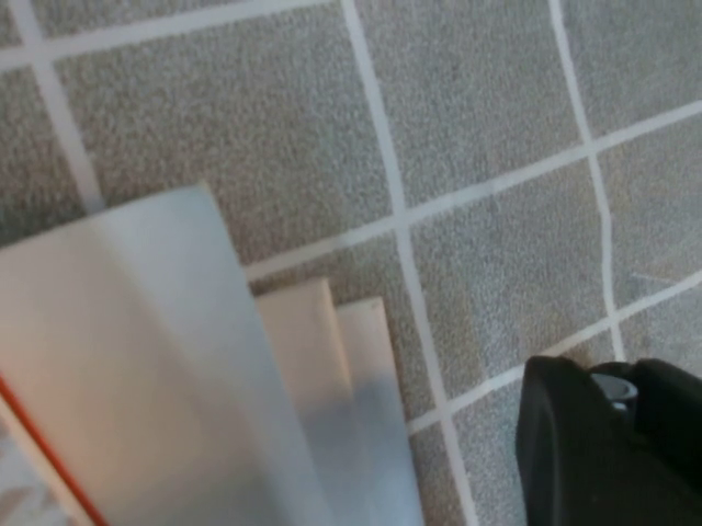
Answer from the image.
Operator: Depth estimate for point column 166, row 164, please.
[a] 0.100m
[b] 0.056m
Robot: a
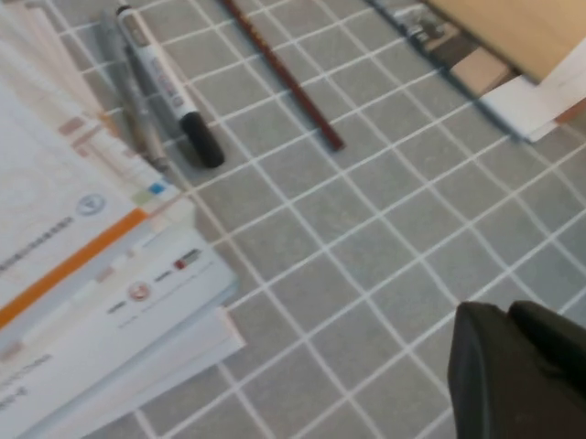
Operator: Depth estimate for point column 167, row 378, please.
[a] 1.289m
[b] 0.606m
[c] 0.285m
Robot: c
